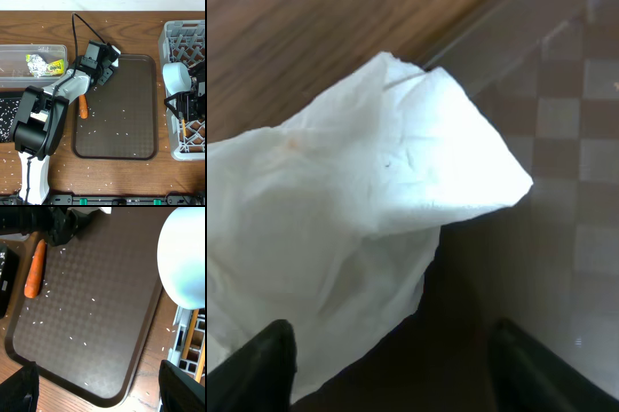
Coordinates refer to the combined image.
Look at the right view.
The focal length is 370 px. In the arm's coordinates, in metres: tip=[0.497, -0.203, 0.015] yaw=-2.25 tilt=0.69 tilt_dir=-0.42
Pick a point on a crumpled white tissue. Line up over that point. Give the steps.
Crumpled white tissue: pixel (332, 217)
Where the gripper would land: (390, 336)
Offset right in the picture ≈ -0.012 m
Offset up in the picture ≈ 0.030 m
Picture right, in the arm's axes = (cos(yaw), sin(yaw)) = (cos(-2.25), sin(-2.25)) = (-0.628, -0.778)
Picture up, in the arm's axes = (-sin(yaw), cos(yaw)) = (0.778, -0.628)
Move = offset right × picture right + offset up × picture up = -0.012 × (-0.628, -0.778) + 0.030 × (0.778, -0.628) = (0.031, -0.010) m
Goal = tip + move = (0.497, -0.203) + (0.031, -0.010) = (0.528, -0.213) m
Distance to move = √(0.031² + (-0.010)²) = 0.033 m
Lined up already (within 0.02 m)? 0.033 ≥ 0.02, so no
